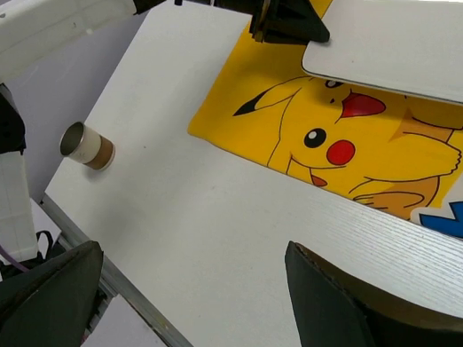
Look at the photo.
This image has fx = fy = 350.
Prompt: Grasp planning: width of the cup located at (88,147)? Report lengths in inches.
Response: About 2.7 in across.

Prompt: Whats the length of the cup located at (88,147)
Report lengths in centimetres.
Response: Around 10.5 cm, longest side.

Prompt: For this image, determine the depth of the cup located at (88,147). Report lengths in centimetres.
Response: It's about 66.8 cm away.

